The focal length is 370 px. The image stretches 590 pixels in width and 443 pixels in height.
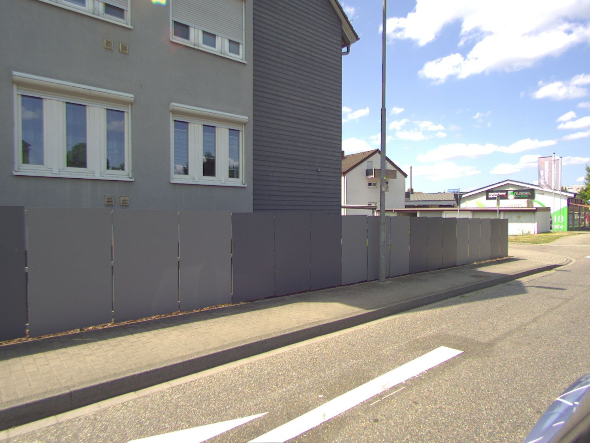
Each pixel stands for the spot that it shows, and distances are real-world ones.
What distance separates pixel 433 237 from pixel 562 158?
35.3 metres

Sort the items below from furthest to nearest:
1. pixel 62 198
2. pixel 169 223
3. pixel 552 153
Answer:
pixel 552 153 → pixel 62 198 → pixel 169 223

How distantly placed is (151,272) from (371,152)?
48573 millimetres

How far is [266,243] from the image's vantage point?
6.22 m

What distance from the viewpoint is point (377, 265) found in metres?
8.45

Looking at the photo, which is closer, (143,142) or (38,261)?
(38,261)

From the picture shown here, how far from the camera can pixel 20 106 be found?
541 centimetres

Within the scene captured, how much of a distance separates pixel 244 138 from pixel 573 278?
9300mm

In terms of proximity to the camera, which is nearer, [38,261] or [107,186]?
[38,261]

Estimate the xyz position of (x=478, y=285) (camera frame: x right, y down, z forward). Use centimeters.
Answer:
(409, 139, 849)

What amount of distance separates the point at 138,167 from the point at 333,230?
3904 millimetres

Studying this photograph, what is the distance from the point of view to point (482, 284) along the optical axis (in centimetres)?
872

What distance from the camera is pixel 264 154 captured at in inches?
390

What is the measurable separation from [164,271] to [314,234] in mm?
3022

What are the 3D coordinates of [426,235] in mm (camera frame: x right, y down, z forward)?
(3484, 365, 10003)

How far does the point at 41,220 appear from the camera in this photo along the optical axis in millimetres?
3995

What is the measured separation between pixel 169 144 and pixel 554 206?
41914 mm

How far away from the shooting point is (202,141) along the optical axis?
748 centimetres

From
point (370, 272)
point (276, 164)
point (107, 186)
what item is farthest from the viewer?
point (276, 164)

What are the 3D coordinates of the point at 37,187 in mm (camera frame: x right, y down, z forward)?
(-4059, -515, 5524)

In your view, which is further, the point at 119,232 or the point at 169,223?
the point at 169,223

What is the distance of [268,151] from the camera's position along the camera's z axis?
395 inches

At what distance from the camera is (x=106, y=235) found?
4458mm
